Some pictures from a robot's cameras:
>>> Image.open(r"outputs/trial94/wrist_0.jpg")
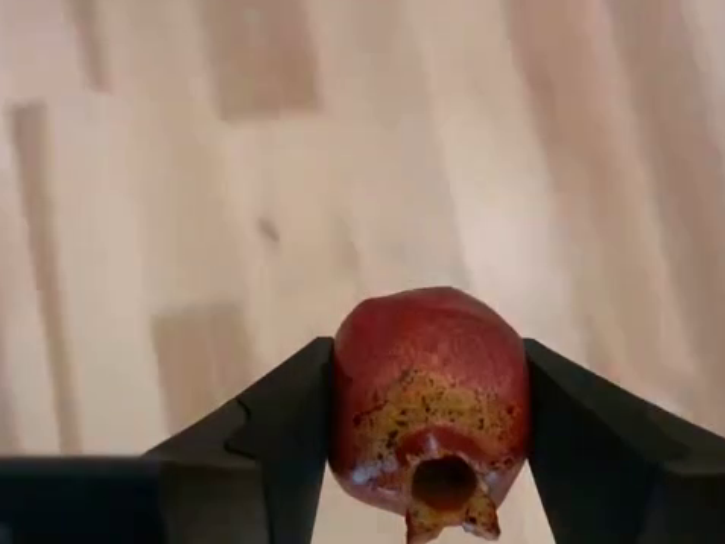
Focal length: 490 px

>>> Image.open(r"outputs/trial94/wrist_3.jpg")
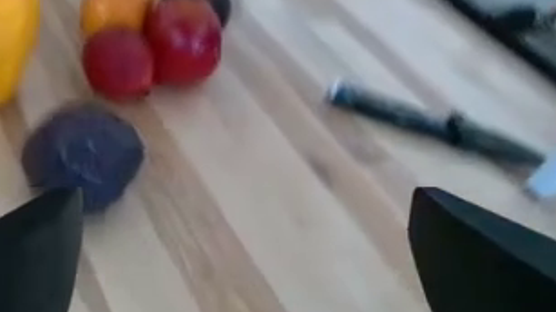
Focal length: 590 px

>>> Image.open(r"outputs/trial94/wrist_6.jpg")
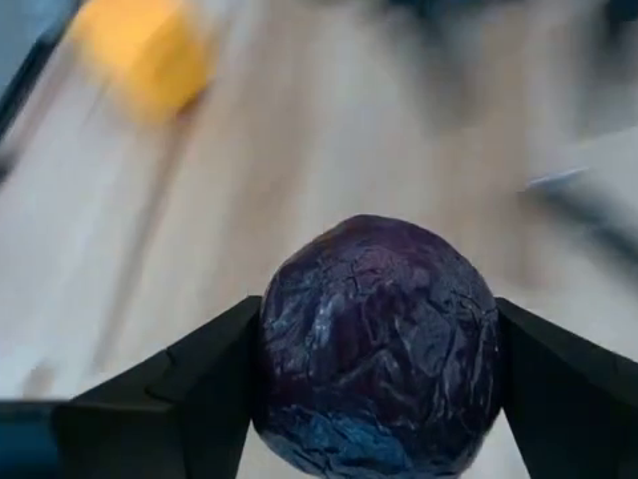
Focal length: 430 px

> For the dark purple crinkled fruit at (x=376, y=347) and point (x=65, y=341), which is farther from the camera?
point (x=65, y=341)
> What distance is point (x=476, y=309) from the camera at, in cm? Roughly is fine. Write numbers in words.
nine centimetres
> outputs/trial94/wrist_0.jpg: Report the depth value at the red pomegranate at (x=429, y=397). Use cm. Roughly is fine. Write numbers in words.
nine centimetres
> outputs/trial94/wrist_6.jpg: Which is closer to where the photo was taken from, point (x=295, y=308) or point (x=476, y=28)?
point (x=295, y=308)
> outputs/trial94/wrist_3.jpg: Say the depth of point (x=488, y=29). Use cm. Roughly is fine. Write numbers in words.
seventy-four centimetres
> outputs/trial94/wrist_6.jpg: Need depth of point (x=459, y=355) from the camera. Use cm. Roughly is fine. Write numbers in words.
eight centimetres
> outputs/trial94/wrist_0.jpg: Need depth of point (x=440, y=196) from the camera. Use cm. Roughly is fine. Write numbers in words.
twenty-one centimetres
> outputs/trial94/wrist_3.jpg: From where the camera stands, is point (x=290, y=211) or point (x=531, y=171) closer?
point (x=290, y=211)
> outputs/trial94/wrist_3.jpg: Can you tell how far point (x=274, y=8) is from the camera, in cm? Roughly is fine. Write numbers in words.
fifty-nine centimetres
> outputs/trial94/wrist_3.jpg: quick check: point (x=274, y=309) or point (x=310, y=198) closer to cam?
point (x=274, y=309)
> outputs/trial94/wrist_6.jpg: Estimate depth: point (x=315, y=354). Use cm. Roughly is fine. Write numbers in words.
eight centimetres
